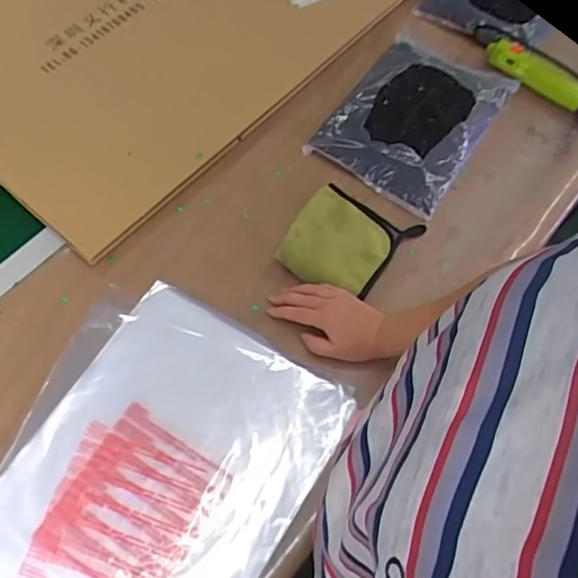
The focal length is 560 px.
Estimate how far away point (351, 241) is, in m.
0.76
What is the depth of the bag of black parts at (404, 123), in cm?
86.8
